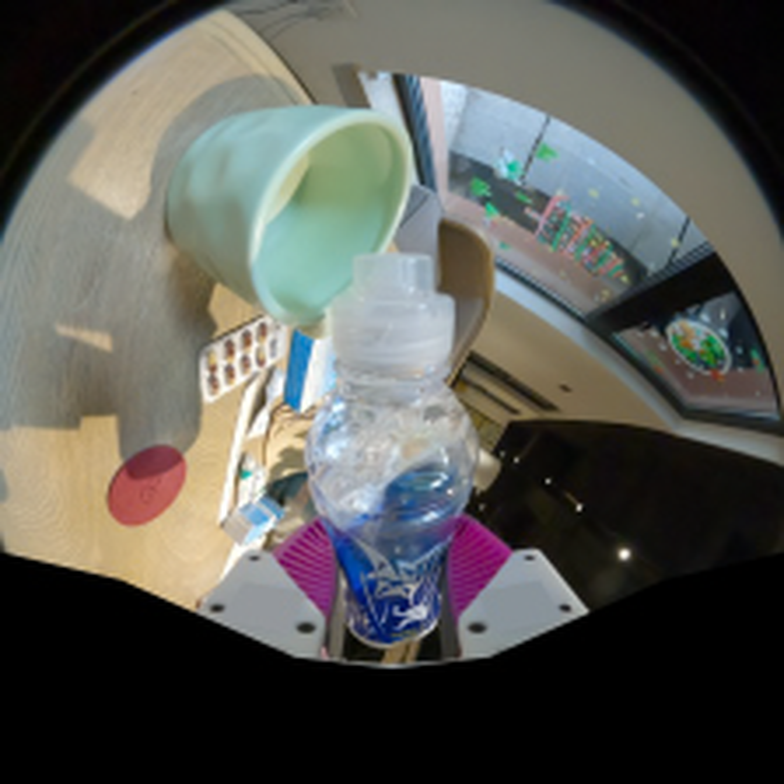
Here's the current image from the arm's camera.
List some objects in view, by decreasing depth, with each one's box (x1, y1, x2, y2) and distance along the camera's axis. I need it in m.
1. beige chair: [396, 186, 497, 382], 1.131 m
2. blue box: [220, 497, 284, 546], 0.368 m
3. blue box: [284, 329, 336, 413], 0.295 m
4. white pill blister pack: [200, 315, 287, 402], 0.222 m
5. light green cup: [164, 105, 413, 326], 0.157 m

